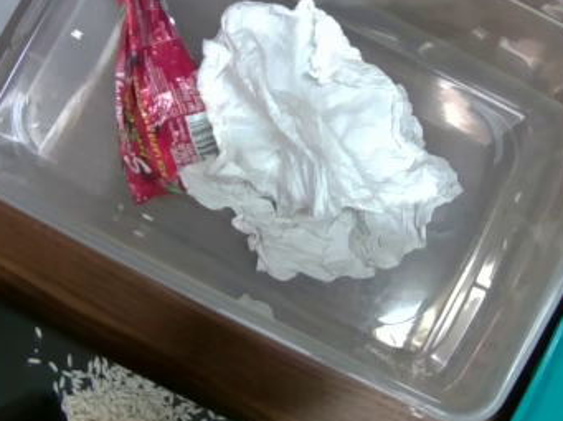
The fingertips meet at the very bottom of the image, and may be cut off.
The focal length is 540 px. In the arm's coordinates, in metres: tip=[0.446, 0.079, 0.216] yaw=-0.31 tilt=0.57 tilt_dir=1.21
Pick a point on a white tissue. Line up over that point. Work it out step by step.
White tissue: at (331, 184)
Spot straight below the gripper: (308, 331)
Error right in the picture: about 0.011 m
Error up in the picture: about 0.080 m
Picture right, in the arm's axes = (cos(yaw), sin(yaw)) = (cos(-0.31), sin(-0.31)) = (0.952, -0.305)
Picture up, in the arm's axes = (-sin(yaw), cos(yaw)) = (0.305, 0.952)
Move = error right * picture right + error up * picture up = 0.011 * (0.952, -0.305) + 0.080 * (0.305, 0.952) = (0.035, 0.073) m
Goal = tip + move = (0.446, 0.079) + (0.035, 0.073) = (0.481, 0.152) m
Distance to move = sqrt(0.035^2 + 0.073^2) = 0.081 m
Lined up before the move (within 0.02 m)? 0.081 >= 0.02, so no
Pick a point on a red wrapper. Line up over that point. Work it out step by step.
Red wrapper: at (162, 121)
Spot straight below the gripper: (308, 331)
Error right in the picture: about -0.082 m
Error up in the picture: about 0.115 m
Picture right, in the arm's axes = (cos(yaw), sin(yaw)) = (cos(-0.31), sin(-0.31)) = (0.952, -0.305)
Picture up, in the arm's axes = (-sin(yaw), cos(yaw)) = (0.305, 0.952)
Move = error right * picture right + error up * picture up = -0.082 * (0.952, -0.305) + 0.115 * (0.305, 0.952) = (-0.043, 0.134) m
Goal = tip + move = (0.446, 0.079) + (-0.043, 0.134) = (0.403, 0.213) m
Distance to move = sqrt((-0.043)^2 + 0.134^2) = 0.141 m
Lined up before the move (within 0.02 m)? 0.141 >= 0.02, so no
